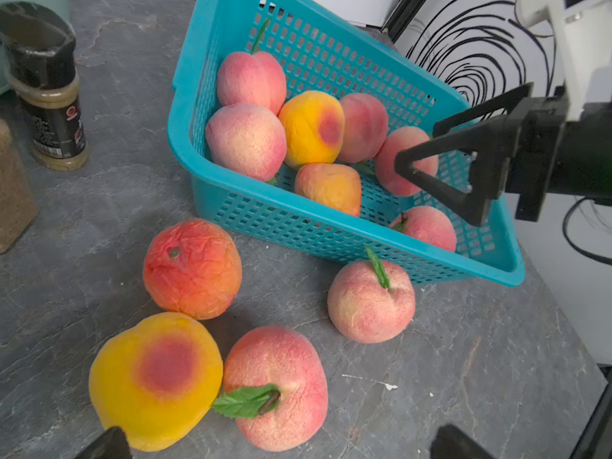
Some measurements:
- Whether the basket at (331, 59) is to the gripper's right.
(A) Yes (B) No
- (A) Yes
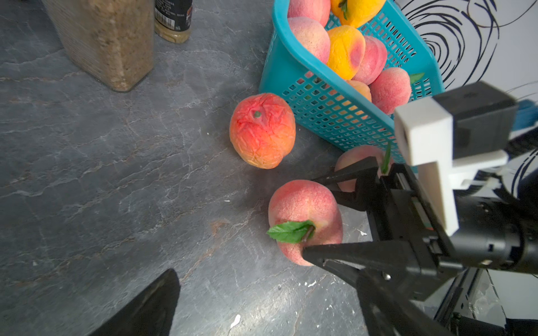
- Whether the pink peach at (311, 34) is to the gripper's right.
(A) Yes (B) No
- (A) Yes
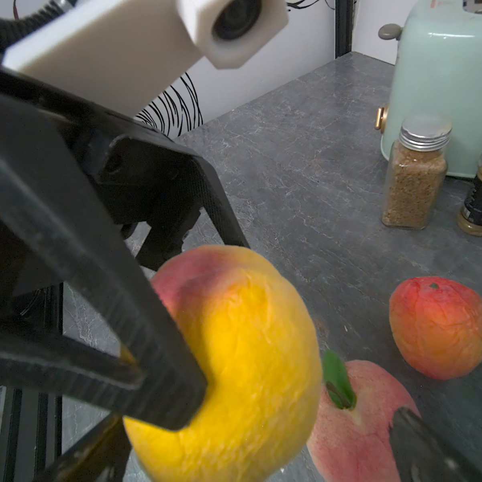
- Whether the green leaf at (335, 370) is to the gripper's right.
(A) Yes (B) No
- (A) Yes
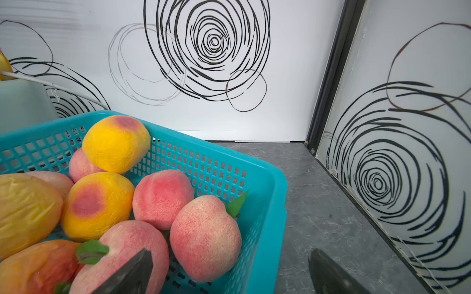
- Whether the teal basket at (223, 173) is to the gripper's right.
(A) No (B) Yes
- (A) No
